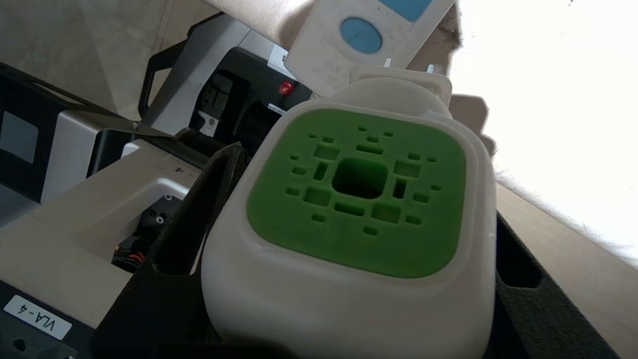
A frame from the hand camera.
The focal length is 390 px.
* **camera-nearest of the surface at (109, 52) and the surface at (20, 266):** the surface at (20, 266)
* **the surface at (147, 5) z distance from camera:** 39.0 inches
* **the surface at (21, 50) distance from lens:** 46.2 inches
